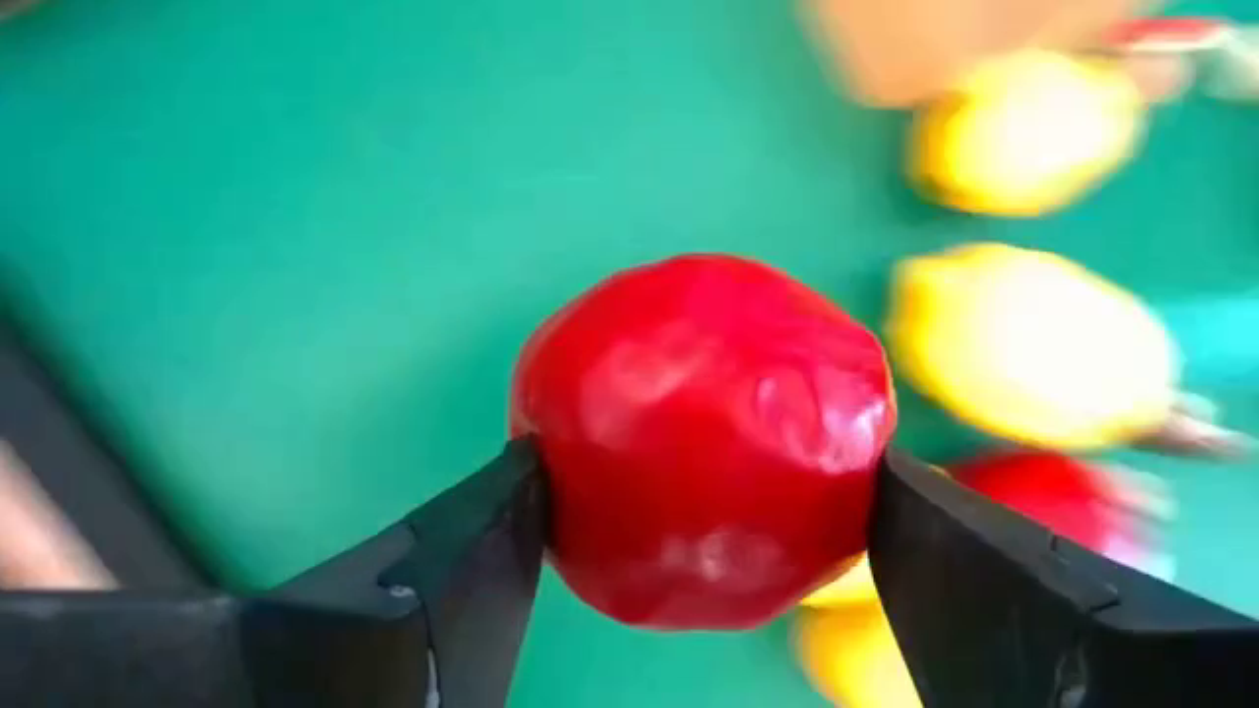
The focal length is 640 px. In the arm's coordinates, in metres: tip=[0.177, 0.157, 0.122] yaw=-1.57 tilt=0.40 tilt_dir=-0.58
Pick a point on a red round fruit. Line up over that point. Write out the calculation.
Red round fruit: pixel (703, 437)
Going straight down, the gripper lands at: (694, 471)
Error right in the image ≈ -0.006 m
Error up in the image ≈ 0.009 m
Image right, in the arm's axes = (cos(yaw), sin(yaw)) = (cos(-1.57), sin(-1.57)) = (0.001, -1.000)
Image up, in the arm's axes = (-sin(yaw), cos(yaw)) = (1.000, 0.001)
Move = error right × image right + error up × image up = -0.006 × (0.001, -1.000) + 0.009 × (1.000, 0.001) = (0.009, 0.006) m
Target = tip + move = (0.177, 0.157) + (0.009, 0.006) = (0.186, 0.163) m
Length of the move = √(0.009² + 0.006²) = 0.011 m
Already lined up (within 0.02 m)? 0.011 < 0.02, so yes
